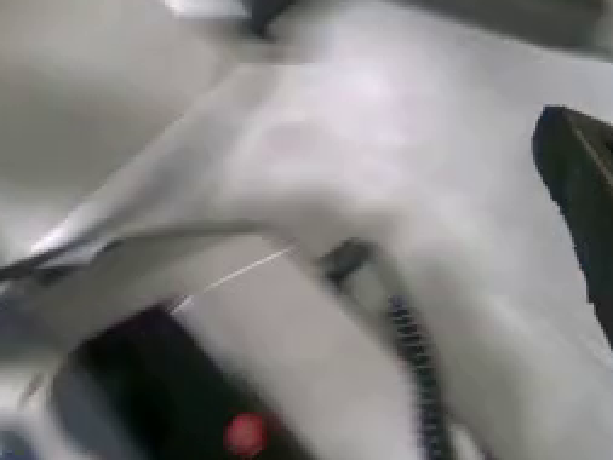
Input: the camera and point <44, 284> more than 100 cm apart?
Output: no
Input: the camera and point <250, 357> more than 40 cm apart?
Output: yes
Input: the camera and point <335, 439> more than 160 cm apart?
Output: no
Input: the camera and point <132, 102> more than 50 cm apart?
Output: yes
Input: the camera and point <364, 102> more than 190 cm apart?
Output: no
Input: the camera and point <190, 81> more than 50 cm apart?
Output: yes
